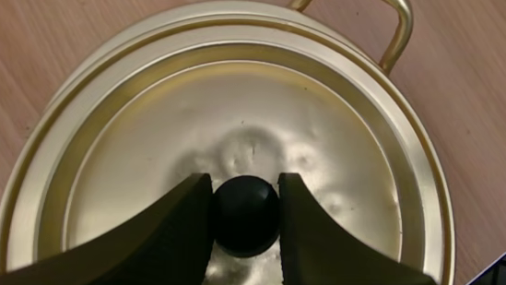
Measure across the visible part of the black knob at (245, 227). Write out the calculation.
Actual size: about 2.7 cm
Endpoints: (245, 175), (245, 257)
Size in the image = 257 - 175 = 82 px
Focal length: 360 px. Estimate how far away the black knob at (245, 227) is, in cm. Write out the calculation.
Distance = focal length * actual size / size in the image = 360 * 2.7 / 82 = 11.9 cm
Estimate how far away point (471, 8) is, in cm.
26.4
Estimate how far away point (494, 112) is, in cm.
24.8
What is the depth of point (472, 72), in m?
0.252
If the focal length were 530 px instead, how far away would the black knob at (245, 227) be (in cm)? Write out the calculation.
Distance = focal length * actual size / size in the image = 530 * 2.7 / 82 = 17.5 cm
